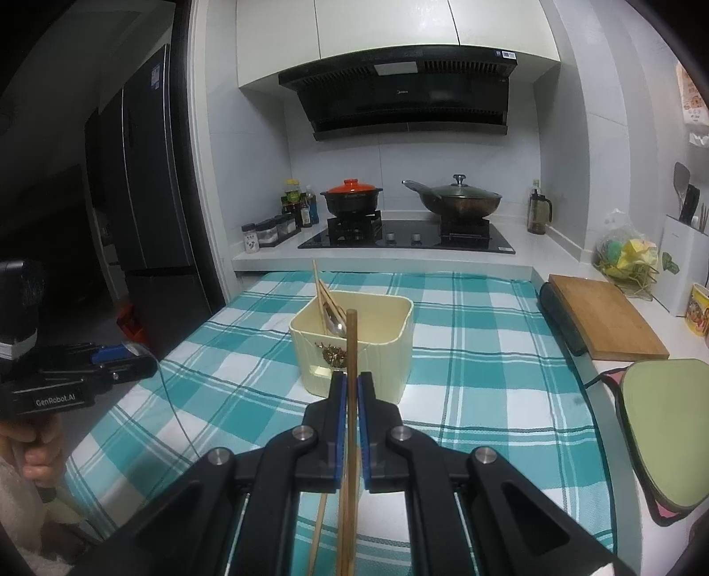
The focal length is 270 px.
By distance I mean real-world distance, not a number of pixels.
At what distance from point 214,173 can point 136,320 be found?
1.326m

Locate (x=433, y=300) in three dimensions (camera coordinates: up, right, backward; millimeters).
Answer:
(15, 203, -641)

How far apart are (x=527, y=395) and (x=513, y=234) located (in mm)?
825

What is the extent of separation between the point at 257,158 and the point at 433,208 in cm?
77.5

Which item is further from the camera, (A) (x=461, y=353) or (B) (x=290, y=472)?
(A) (x=461, y=353)

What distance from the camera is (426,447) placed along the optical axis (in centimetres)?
6.9

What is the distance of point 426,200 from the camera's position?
0.892 m

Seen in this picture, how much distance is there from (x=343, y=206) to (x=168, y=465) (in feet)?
3.169

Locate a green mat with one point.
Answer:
[665,426]

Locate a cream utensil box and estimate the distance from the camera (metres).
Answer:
[384,365], 0.333 metres

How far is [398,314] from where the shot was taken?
1.397ft

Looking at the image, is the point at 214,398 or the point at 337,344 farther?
the point at 214,398

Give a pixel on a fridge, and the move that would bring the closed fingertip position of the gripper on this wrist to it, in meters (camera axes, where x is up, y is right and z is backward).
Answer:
(142,231), offset (0.403, -1.011, -0.874)

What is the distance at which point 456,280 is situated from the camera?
0.718 metres

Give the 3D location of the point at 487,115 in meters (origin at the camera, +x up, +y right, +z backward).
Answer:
(0.796, 0.575, -0.821)

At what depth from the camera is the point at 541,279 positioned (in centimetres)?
57.0

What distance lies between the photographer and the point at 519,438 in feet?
0.935

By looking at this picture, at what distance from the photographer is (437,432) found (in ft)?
1.070

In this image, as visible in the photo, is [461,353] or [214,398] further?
[461,353]

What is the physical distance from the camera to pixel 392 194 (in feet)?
4.024
